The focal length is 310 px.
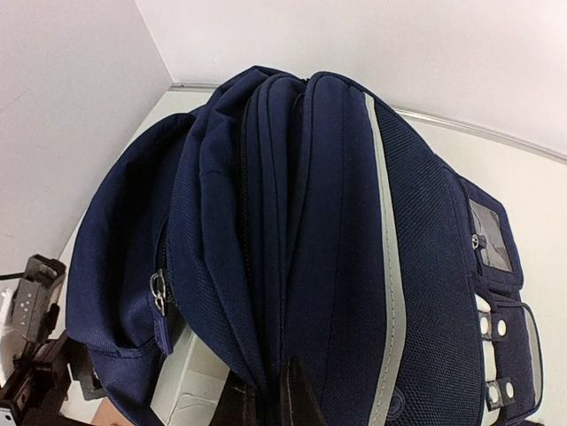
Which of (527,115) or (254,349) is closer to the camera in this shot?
(254,349)

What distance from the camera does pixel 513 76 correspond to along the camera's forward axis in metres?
0.38

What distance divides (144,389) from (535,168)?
648 millimetres

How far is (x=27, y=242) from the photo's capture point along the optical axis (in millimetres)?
438

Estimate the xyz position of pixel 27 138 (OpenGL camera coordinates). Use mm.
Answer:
(-436, 130, -398)

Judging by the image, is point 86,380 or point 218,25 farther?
point 218,25

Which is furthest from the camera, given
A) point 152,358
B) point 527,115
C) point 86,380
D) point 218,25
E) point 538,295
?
point 218,25

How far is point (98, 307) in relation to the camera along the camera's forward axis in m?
0.12

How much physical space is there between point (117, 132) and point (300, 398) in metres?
0.69

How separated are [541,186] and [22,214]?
0.94 m

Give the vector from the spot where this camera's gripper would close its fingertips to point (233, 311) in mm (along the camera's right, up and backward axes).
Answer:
(-15, 23, 10)

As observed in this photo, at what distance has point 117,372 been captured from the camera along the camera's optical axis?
0.12 metres

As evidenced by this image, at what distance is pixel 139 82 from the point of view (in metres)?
0.62

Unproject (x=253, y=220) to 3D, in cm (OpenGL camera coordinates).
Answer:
(-0.8, -0.2, -10.8)

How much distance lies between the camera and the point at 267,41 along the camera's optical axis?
532mm

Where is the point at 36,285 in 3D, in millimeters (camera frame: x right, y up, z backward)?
(-141, -42, -137)

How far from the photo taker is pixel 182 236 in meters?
0.10

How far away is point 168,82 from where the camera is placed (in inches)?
28.12

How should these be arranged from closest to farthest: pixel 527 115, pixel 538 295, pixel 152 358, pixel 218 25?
pixel 152 358 < pixel 538 295 < pixel 527 115 < pixel 218 25

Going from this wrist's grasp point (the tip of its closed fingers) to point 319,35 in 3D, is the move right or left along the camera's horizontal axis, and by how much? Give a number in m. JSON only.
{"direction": "right", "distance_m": 0.074}

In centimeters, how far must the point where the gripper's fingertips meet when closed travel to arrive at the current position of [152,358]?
6.4

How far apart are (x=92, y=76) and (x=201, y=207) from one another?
58.9 cm

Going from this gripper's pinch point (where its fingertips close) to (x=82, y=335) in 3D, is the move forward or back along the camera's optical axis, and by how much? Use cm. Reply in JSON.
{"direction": "forward", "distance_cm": 2.4}

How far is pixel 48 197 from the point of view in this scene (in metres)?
0.47

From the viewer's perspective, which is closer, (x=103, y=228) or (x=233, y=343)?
(x=233, y=343)

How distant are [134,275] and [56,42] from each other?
0.54 metres

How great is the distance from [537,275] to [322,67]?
20.73 inches
